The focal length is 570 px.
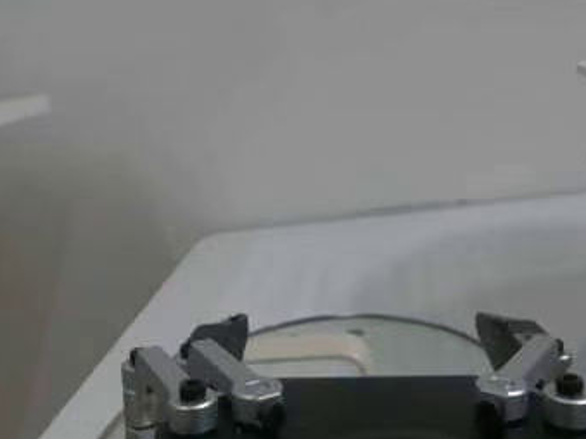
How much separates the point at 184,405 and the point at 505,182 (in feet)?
1.95

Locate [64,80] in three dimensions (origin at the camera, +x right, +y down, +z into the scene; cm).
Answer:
(-28.0, -17.3, 71.3)

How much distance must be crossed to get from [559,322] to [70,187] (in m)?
0.61

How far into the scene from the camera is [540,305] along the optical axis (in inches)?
17.56

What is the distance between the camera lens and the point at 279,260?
2.051 ft

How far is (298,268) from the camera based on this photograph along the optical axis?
59.6 cm

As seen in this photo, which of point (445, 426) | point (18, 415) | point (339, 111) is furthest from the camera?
point (18, 415)

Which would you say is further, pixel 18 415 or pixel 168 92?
pixel 18 415

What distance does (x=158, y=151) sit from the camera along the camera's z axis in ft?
2.38

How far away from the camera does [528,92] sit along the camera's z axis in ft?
2.07

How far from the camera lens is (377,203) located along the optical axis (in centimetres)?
70.4

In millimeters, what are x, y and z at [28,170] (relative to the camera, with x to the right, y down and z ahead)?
(-343, -65, 761)

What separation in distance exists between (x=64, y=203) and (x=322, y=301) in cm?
42.4

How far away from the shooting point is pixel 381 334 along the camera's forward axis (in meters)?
0.44

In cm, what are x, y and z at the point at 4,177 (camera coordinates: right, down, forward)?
(-37.8, -5.7, 77.0)

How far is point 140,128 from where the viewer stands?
0.72 m

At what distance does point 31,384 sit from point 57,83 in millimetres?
455

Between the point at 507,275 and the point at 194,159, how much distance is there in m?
0.41

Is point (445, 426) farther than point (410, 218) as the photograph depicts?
No

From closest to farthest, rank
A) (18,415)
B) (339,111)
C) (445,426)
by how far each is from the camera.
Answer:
(445,426), (339,111), (18,415)

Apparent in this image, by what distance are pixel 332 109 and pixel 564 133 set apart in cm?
27.4

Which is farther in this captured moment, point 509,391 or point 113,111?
point 113,111

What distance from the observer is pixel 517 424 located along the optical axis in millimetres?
147
